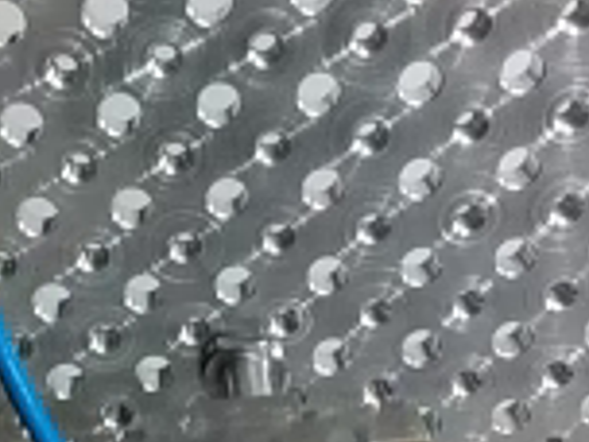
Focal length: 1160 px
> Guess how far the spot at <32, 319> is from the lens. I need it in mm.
250 mm.
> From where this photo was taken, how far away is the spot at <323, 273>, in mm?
253 mm.
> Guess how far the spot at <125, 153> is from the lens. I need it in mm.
238 mm.
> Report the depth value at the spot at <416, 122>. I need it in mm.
242 mm.
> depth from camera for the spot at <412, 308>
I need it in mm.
258 mm.
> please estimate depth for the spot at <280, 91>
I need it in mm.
237 mm.
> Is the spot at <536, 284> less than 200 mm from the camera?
No.
